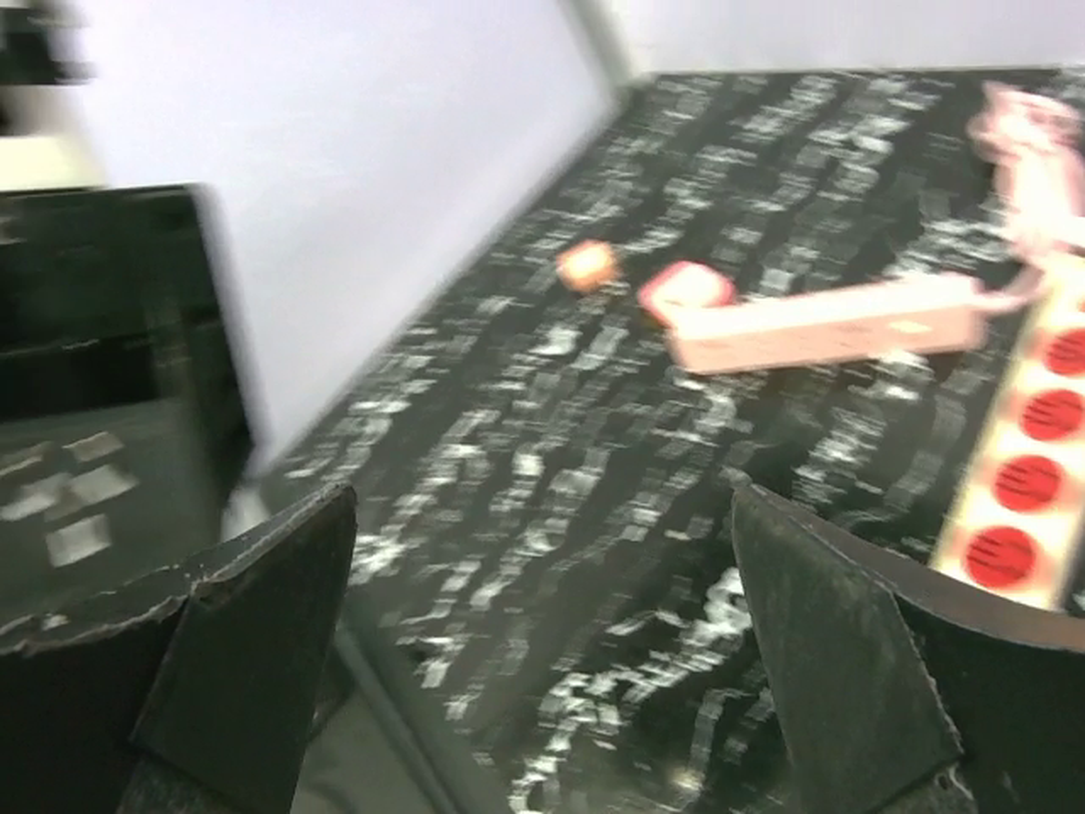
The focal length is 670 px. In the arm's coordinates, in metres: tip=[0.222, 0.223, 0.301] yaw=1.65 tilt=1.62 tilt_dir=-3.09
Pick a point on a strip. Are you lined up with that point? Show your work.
Strip: at (1026, 475)
Spot straight below the gripper: (816, 796)
Gap right in the image ≈ 0.151 m
Gap up in the image ≈ 0.125 m
Image right, in the arm's axes = (cos(yaw), sin(yaw)) = (cos(1.65), sin(1.65)) = (-0.079, 0.997)
Image up, in the arm's axes = (-sin(yaw), cos(yaw)) = (-0.997, -0.079)
Move = gap right × image right + gap up × image up = 0.151 × (-0.079, 0.997) + 0.125 × (-0.997, -0.079) = (-0.137, 0.141) m
New position = tip + move = (0.222, 0.223) + (-0.137, 0.141) = (0.085, 0.364) m
Distance to move = √((-0.137)² + 0.141²) = 0.197 m
Lined up (within 0.02 m)? 0.197 ≥ 0.02, so no
